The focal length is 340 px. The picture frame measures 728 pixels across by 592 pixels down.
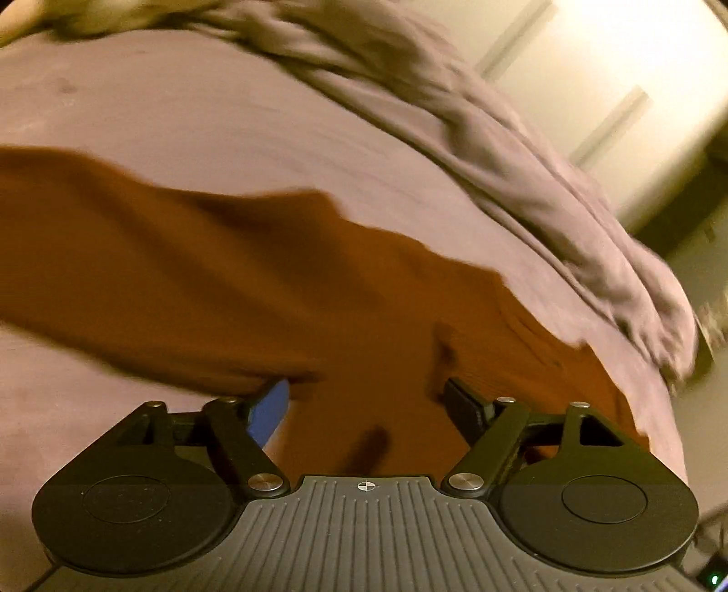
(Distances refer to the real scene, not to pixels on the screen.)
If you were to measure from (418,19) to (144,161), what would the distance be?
54.6cm

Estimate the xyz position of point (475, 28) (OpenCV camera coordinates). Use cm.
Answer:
(67.0, -166.1, 148.9)

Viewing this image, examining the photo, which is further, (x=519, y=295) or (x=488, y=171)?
(x=488, y=171)

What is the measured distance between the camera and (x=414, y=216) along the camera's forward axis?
0.35m

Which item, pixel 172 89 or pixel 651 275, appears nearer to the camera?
pixel 172 89

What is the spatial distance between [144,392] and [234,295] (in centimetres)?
6.8

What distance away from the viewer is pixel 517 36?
1.43 metres

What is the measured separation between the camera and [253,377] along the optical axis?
148 mm

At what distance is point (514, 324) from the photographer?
321 mm

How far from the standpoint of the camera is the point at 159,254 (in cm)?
15.3

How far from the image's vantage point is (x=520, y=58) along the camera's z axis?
4.949ft

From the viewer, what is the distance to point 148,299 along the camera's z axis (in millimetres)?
138

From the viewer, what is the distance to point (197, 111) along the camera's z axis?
10.20 inches

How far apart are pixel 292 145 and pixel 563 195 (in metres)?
0.48

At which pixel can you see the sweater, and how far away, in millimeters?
(227,291), 165 millimeters

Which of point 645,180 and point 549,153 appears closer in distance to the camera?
point 549,153

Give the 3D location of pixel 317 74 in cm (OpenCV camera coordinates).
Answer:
(-7.6, -36.3, 45.3)

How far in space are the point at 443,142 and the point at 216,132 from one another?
36.3cm
